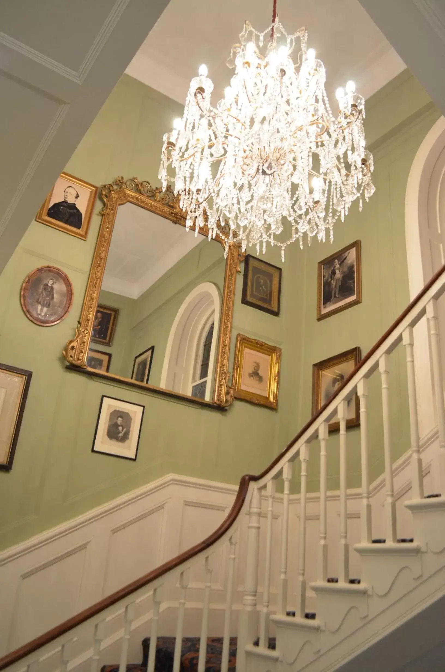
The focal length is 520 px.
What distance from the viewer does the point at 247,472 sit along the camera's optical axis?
4.56 metres

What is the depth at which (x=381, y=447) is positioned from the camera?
3.98m

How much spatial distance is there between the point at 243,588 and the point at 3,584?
1.80 metres

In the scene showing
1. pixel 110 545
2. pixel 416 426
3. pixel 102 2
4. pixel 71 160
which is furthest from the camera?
pixel 71 160

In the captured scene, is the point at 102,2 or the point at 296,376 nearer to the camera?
the point at 102,2

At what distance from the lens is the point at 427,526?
2.19m

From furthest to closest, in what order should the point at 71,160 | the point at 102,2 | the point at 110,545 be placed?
the point at 71,160 > the point at 110,545 > the point at 102,2

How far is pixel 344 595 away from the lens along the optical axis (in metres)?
2.40

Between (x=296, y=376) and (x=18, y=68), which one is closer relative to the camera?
(x=18, y=68)

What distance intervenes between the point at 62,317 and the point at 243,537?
7.45 feet

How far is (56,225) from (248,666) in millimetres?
3416

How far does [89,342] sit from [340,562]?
2516 millimetres

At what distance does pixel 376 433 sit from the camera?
160 inches

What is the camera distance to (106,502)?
3848 mm

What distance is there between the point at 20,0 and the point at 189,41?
153 inches

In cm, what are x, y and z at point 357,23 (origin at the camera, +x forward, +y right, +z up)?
(484, 126, 290)

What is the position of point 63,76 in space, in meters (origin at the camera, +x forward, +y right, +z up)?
(1.89, -0.58, 0.94)

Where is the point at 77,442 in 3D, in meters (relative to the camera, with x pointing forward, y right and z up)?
(3.89, -1.08, -0.80)

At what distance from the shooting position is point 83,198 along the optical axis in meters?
4.50

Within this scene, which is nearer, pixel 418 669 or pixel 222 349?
pixel 418 669

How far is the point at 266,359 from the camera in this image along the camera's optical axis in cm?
501

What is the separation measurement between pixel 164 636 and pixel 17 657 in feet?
4.60

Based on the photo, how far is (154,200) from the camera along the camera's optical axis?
4.89m
